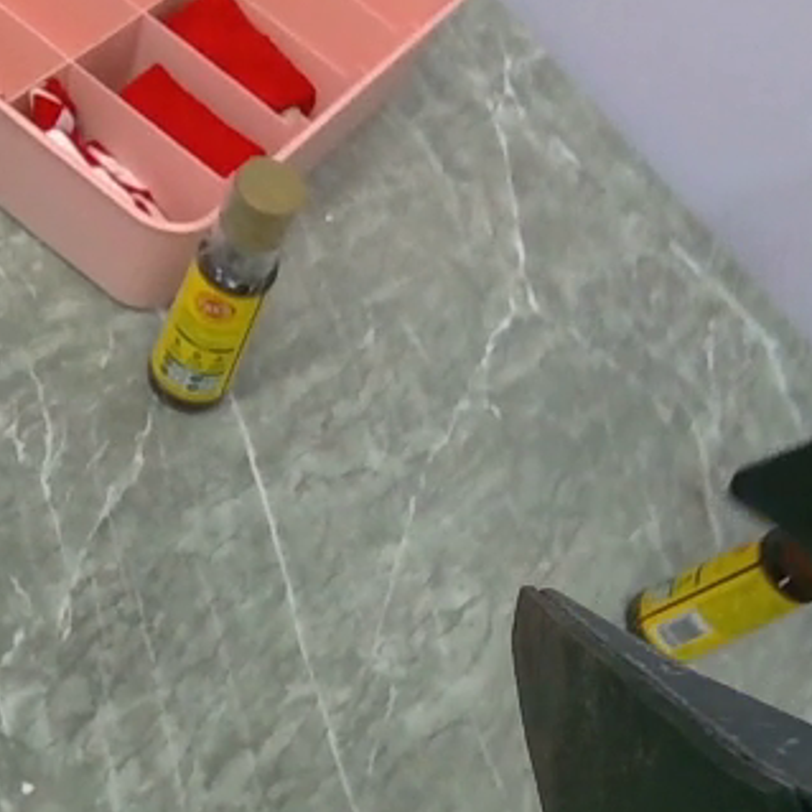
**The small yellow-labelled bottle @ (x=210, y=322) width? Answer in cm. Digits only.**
3.5

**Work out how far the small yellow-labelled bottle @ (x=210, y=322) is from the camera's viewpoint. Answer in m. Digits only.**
0.448

